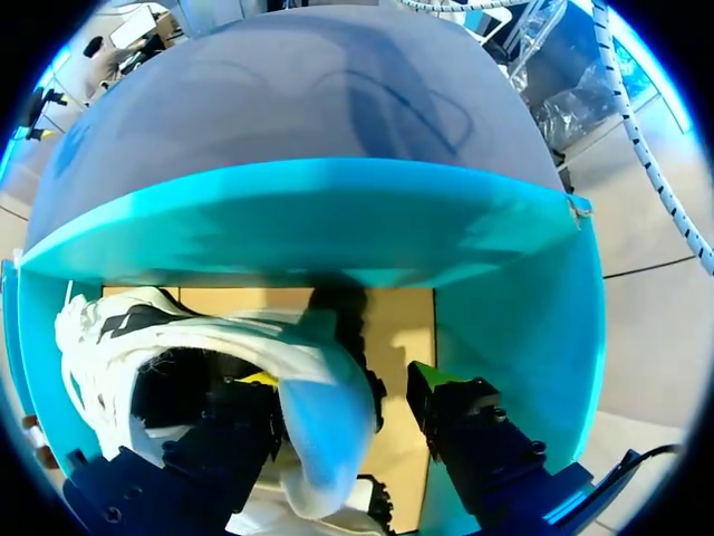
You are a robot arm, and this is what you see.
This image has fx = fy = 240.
1. In this picture, how far from the camera is the surface at (230, 345)?
Approx. 3.0 in.
2. For this image, determine the depth of the surface at (542, 182).
Approx. 8.4 in.
3. How far apart, point to point, are the surface at (281, 78) and the surface at (199, 248)?
Approx. 10.9 in.
4. Which has the lower depth value, the surface at (402, 453) or the surface at (199, 248)?
The surface at (199, 248).
5. How far apart are the surface at (402, 453) and the surface at (542, 182) in real space, point to point?
Approx. 13.3 in.
